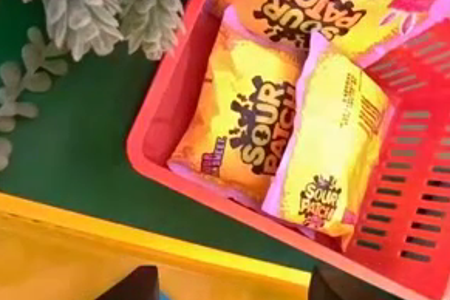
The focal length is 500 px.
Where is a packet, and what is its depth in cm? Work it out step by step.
Location: (228, 152)
Edges: (201, 92), (292, 127)
Apparent size = √((292 − 201)² + (127 − 92)²) = 97 px
Real size ≈ 4.1 cm
Depth = focal length × real size ÷ apparent size = 500 × 4.1 ÷ 97 = 21.1 cm
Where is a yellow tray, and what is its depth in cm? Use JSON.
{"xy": [25, 259], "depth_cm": 19.6}
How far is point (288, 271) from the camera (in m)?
0.176
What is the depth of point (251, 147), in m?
0.204
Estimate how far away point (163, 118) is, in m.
0.204
